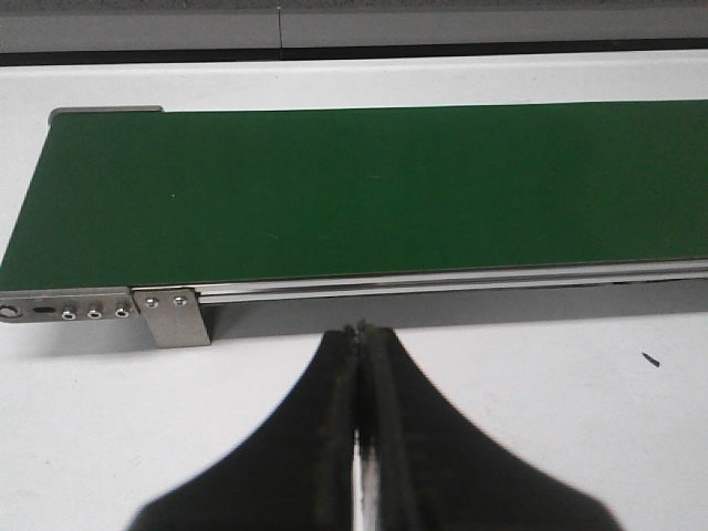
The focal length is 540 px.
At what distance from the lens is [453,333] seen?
378 millimetres

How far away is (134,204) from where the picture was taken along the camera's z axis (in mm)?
344

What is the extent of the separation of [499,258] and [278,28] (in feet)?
1.124

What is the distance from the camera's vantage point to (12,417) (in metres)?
0.328

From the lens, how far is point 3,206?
0.423 metres

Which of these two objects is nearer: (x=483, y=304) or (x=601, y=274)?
(x=601, y=274)

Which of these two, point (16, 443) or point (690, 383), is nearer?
point (16, 443)

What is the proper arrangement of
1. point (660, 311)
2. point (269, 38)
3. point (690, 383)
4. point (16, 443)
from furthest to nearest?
point (269, 38) > point (660, 311) > point (690, 383) > point (16, 443)

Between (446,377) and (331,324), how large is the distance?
86mm

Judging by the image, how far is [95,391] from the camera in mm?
340

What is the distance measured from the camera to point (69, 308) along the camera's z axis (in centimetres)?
30.7

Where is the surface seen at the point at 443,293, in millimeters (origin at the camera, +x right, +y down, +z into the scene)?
(65, 39, 398)

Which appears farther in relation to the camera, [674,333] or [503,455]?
[674,333]

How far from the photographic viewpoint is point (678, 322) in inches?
15.47

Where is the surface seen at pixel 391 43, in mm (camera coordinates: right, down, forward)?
(37, -205, 565)

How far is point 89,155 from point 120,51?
22.3 centimetres

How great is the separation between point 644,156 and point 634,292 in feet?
0.329

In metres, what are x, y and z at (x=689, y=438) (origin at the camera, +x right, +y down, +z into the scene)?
(0.210, 0.124, 0.342)

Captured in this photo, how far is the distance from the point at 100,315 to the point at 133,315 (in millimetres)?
17

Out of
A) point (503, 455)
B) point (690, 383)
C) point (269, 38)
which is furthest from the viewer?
point (269, 38)

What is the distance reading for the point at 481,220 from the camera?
349 mm

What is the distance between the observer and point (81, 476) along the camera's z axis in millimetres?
311

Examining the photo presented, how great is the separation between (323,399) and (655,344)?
367mm
